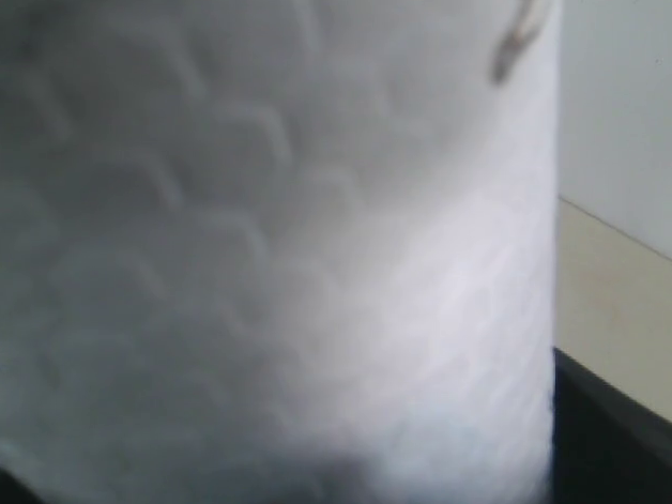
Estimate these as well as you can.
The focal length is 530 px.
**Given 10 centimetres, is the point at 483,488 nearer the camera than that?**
yes

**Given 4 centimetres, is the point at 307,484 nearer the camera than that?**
no

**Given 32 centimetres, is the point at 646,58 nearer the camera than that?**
no

